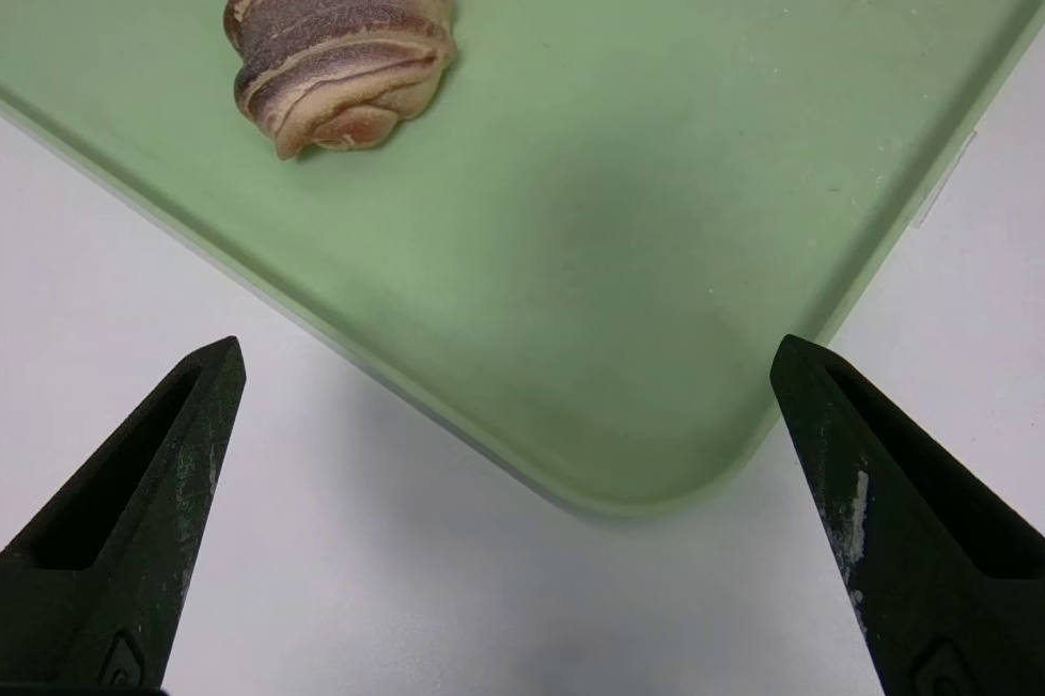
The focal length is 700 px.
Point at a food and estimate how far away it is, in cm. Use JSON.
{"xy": [347, 60], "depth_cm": 18.7}
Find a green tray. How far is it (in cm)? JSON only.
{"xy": [637, 206], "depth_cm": 19.8}
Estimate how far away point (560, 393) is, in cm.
19.2
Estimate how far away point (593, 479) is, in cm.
18.5
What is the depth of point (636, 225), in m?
0.197
